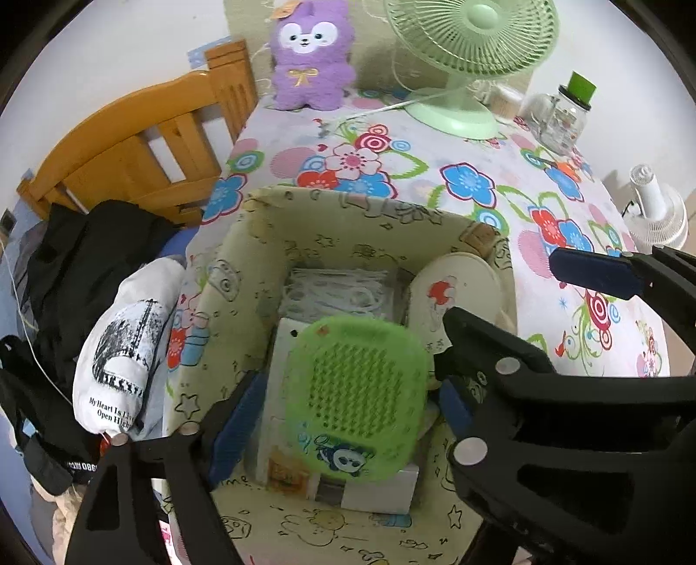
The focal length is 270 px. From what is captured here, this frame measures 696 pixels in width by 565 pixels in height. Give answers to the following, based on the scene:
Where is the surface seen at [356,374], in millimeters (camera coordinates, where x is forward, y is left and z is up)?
(129, -3, -35)

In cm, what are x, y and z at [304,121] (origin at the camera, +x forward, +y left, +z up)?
(34.3, 7.3, 28.6)

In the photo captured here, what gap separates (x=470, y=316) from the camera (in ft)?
0.301

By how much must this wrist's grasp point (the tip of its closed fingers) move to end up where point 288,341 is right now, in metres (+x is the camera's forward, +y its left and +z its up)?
(0.017, 0.035, 0.013)

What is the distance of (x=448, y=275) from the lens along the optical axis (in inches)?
5.90

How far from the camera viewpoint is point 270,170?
29.3 centimetres

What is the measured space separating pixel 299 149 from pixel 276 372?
11.69 inches

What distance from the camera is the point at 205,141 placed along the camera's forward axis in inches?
17.80

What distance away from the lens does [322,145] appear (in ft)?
1.021

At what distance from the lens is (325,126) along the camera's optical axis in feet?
1.095

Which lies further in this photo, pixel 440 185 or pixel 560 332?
pixel 440 185

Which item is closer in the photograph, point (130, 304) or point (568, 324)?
point (568, 324)

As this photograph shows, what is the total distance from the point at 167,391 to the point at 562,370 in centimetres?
37.6

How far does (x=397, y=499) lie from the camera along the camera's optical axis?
13.7 cm

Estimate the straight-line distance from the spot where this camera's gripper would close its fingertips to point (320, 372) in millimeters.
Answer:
15

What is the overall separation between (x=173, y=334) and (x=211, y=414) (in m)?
0.179

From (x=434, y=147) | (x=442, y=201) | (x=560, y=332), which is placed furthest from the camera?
(x=434, y=147)

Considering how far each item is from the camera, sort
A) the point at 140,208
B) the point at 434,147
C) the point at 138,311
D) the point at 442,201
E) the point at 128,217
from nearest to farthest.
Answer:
1. the point at 442,201
2. the point at 434,147
3. the point at 138,311
4. the point at 128,217
5. the point at 140,208

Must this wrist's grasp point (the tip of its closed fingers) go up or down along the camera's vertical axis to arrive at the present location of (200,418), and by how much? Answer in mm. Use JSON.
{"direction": "down", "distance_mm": 22}

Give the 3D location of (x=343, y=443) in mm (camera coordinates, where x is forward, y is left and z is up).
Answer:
(120, 3, -69)

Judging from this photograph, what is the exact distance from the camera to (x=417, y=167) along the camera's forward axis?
0.296m

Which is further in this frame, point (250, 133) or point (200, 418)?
point (250, 133)

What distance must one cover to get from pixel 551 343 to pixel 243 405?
26.8 cm

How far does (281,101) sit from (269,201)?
1.131ft

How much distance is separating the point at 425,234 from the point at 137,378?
1.423ft

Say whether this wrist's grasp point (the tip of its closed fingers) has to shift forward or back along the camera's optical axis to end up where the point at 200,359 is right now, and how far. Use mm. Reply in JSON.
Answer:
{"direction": "back", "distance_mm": 19}

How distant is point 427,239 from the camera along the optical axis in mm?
156
